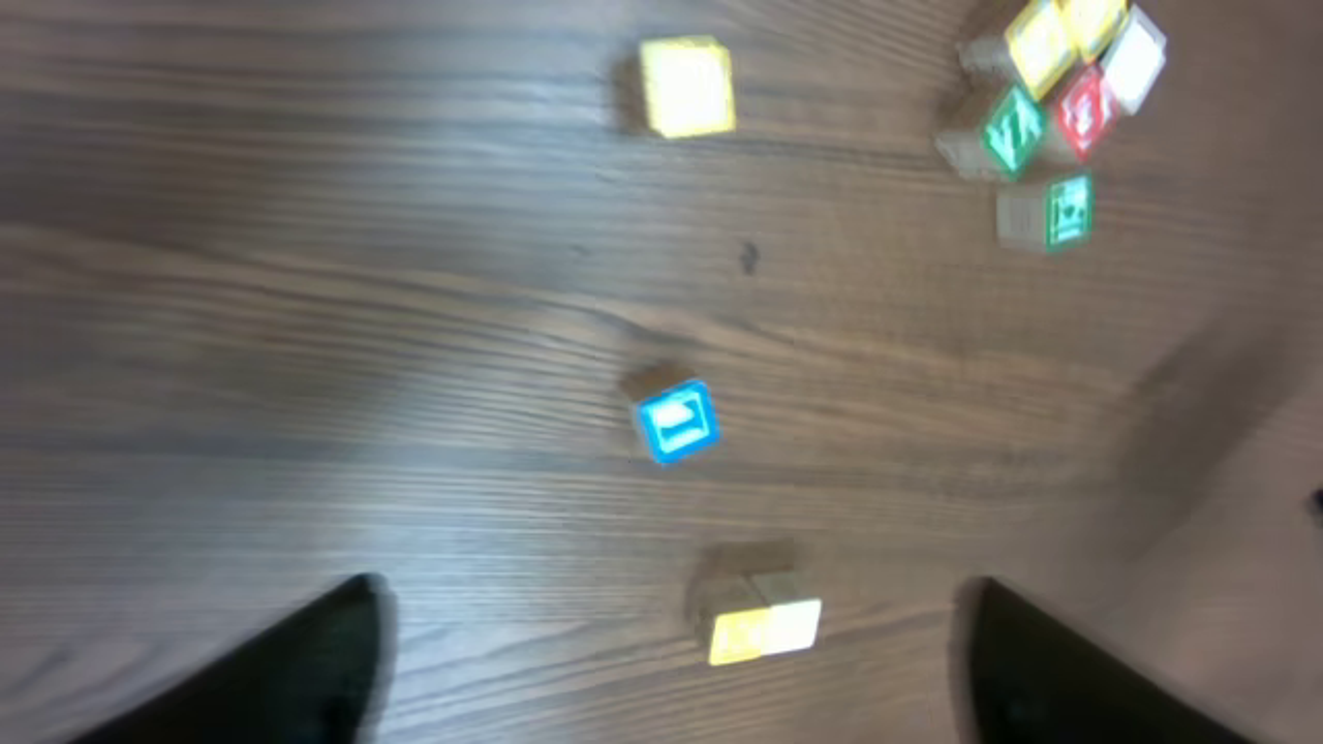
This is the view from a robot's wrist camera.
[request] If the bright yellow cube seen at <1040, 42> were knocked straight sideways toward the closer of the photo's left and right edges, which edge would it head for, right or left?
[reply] right
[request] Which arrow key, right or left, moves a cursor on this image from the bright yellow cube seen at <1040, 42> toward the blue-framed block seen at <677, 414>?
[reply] left
